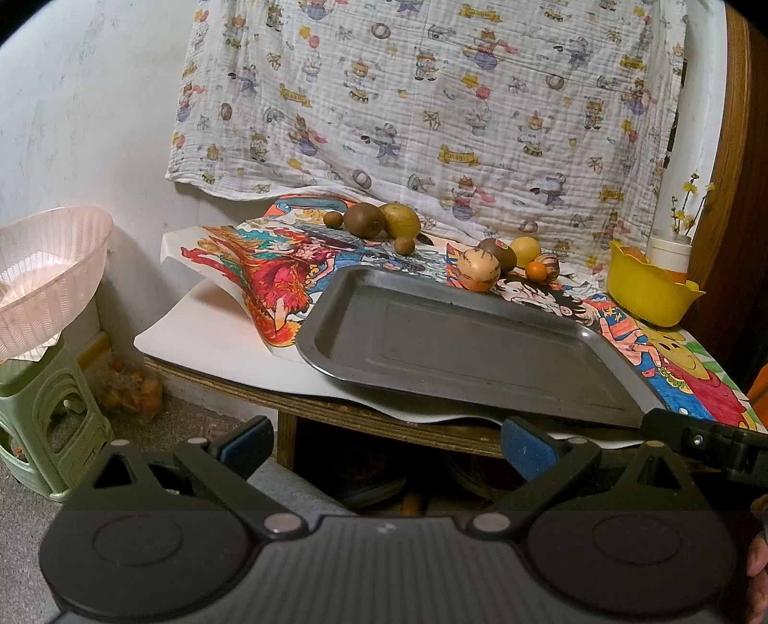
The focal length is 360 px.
The physical width of the brown kiwi seen at (364,220) comes out to 5.8 cm.
The yellow bowl has a depth from the camera of 47.7 cm.
The distance of the yellow-green fruit seen at (401,220) from the yellow bowl seen at (646,291) is about 42.7 cm.
The z-distance from the camera to the brown kiwi seen at (364,220) is 48.4 cm.
